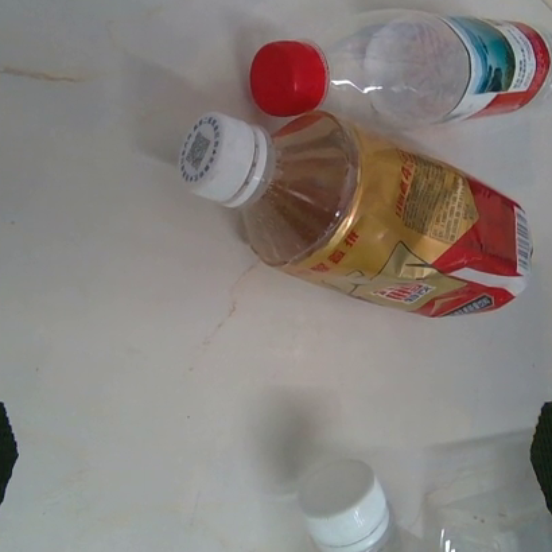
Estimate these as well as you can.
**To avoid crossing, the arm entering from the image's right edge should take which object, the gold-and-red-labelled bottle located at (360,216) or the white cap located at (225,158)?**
The gold-and-red-labelled bottle

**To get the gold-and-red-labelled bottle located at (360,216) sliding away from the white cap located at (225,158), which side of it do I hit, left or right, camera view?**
Left

